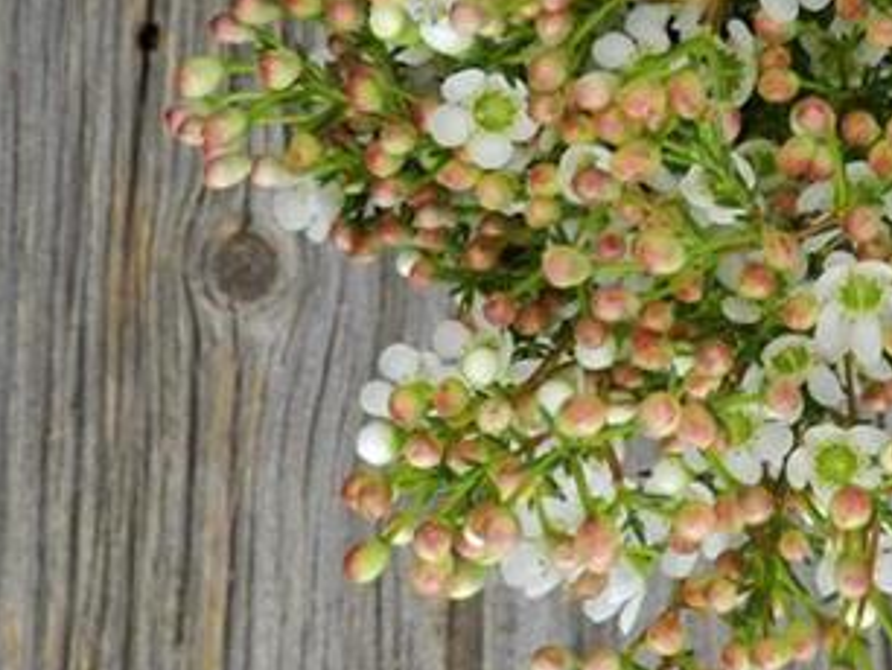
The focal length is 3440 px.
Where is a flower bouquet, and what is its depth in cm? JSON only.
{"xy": [695, 65], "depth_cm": 46.0}
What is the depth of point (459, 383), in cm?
46.7
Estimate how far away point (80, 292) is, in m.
0.610
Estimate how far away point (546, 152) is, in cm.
47.0
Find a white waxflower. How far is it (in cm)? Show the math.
Location: (858, 310)
Edges: (855, 257), (867, 374)
Size in the image = sqrt((867 - 855)^2 + (374 - 257)^2) = 118 px
True size: about 1.6 cm
Depth = focal length * true size / size in the image = 3440 * 1.6 / 118 = 46.6 cm
